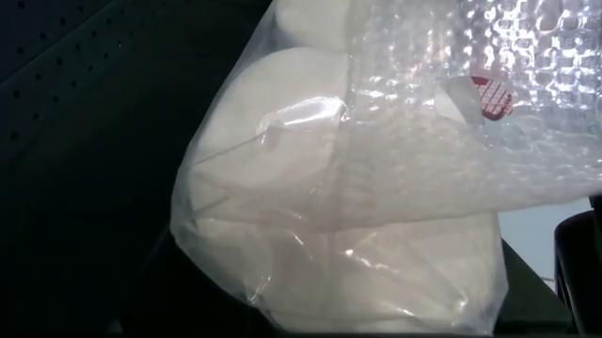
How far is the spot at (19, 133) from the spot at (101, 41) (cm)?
I get 11.3 centimetres.
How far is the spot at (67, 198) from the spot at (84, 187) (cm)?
I get 1.3 centimetres.
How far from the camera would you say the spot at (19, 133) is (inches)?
The spot at (19, 133) sits about 10.0 inches away.
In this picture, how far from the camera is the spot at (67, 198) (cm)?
It's about 23.6 centimetres away.
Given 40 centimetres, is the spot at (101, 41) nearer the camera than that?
Yes.
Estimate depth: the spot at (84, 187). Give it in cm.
Estimated at 24.3 centimetres.
